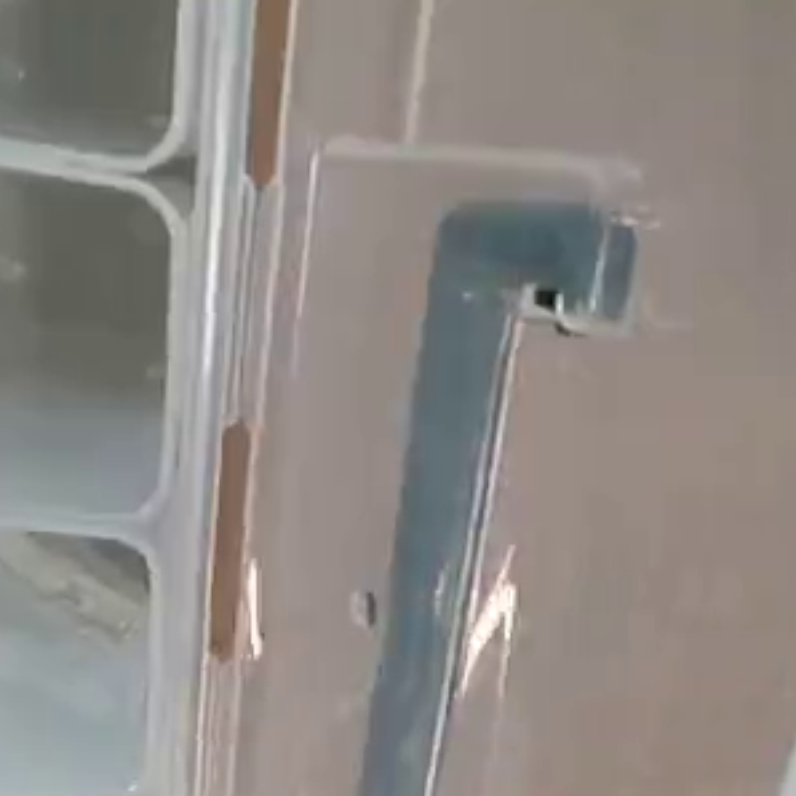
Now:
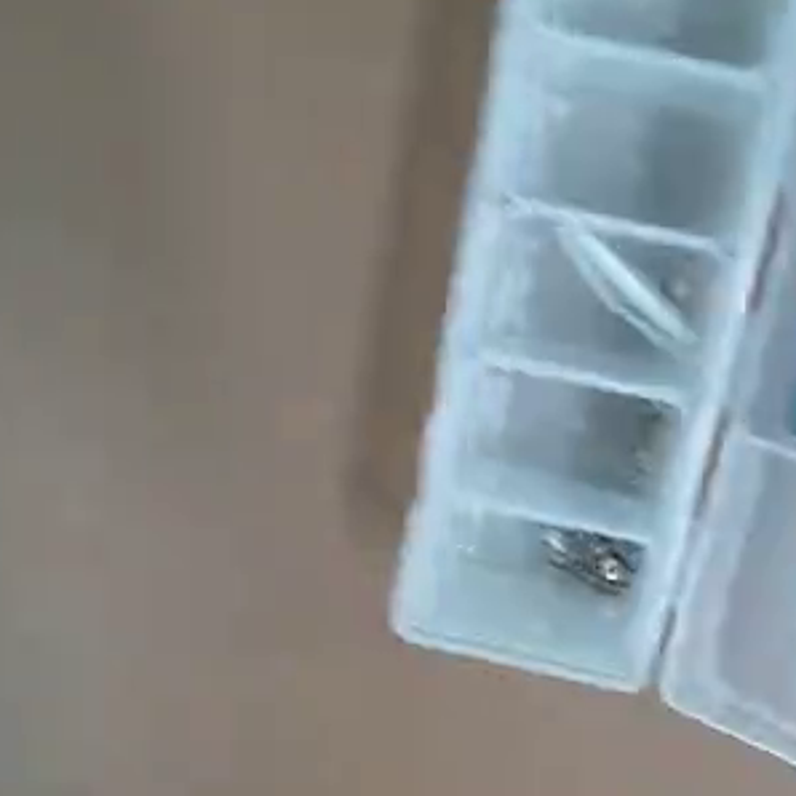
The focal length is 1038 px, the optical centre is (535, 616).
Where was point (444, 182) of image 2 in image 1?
out of view
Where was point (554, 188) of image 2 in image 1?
out of view
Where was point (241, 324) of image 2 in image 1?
out of view
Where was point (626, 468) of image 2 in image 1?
hidden
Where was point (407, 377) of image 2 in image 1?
out of view
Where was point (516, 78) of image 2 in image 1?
out of view
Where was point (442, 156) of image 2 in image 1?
out of view
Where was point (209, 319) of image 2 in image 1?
out of view
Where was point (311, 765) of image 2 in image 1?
out of view
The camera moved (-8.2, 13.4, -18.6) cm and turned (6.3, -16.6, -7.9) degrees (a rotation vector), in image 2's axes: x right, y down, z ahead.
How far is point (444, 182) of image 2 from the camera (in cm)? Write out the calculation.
Same point in image 1: out of view, so can't triangulate
Depth ~ 46.5 cm
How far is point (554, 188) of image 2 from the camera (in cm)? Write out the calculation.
Same point in image 1: out of view, so can't triangulate
Depth ~ 45.4 cm
